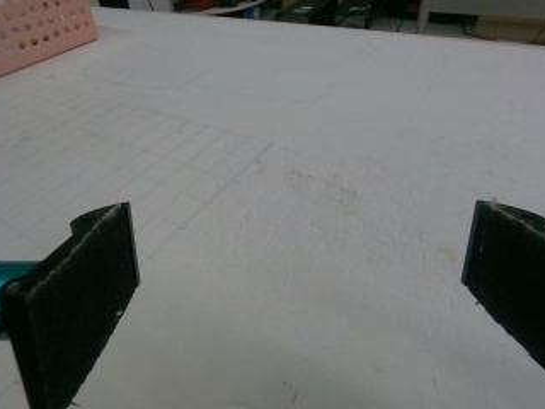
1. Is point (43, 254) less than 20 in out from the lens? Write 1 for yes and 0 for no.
1
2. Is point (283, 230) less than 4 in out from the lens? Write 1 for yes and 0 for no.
0
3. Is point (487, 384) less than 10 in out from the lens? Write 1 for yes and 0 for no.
1
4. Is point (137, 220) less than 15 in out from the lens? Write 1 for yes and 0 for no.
1
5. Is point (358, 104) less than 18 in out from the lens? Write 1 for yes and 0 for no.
1
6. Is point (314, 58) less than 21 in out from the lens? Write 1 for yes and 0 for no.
1
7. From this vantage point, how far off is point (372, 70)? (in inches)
13.6
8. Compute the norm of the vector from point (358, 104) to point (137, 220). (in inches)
7.5
